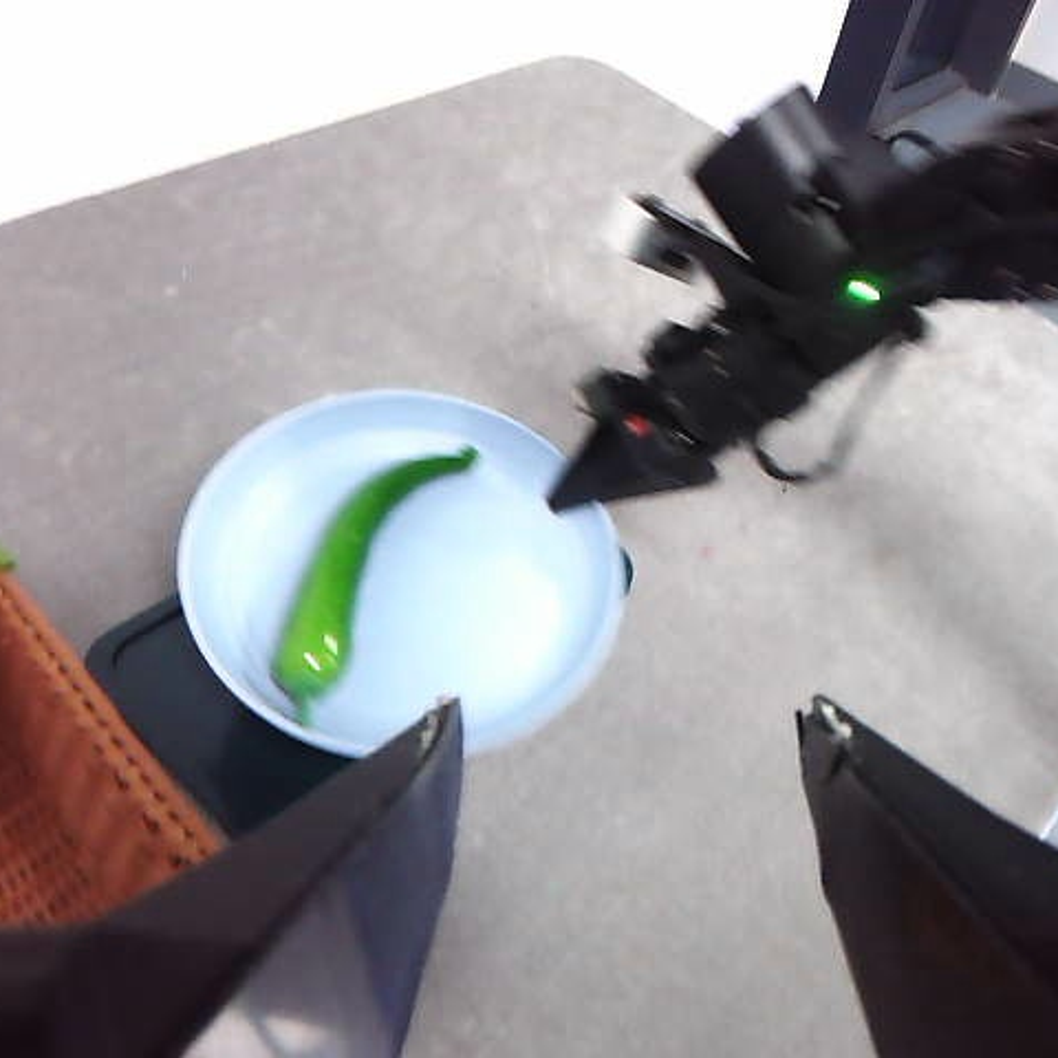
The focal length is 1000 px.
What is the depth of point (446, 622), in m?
0.547
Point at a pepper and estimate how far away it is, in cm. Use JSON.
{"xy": [314, 655], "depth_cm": 49.0}
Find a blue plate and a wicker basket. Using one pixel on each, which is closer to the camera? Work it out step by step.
Blue plate: pixel (490, 605), depth ≈ 56.0 cm
Wicker basket: pixel (78, 821), depth ≈ 42.9 cm
Compare the depths: 42.9 < 56.0
Answer: wicker basket
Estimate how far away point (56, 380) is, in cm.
62.2
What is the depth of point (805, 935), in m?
0.487
